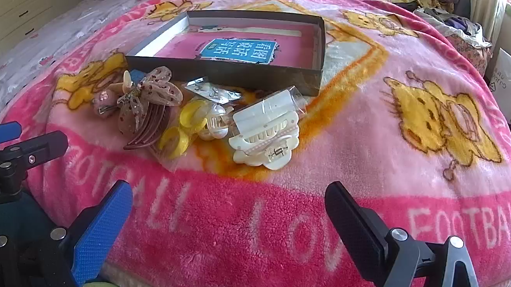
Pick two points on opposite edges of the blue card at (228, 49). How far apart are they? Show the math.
Physical size: about 12.3 cm
Edge pixels: (203, 48), (273, 52)
Size in the image = sqrt((273 - 203)^2 + (52 - 48)^2) = 70 px
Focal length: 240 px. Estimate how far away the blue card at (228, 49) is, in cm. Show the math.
Distance from the camera = focal length * physical size / size in the image = 240 * 12.3 / 70 = 42.2 cm
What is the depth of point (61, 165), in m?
0.246
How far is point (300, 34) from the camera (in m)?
0.440
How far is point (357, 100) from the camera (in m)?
0.271
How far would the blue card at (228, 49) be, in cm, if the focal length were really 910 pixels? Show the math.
Distance from the camera = focal length * physical size / size in the image = 910 * 12.3 / 70 = 159.9 cm
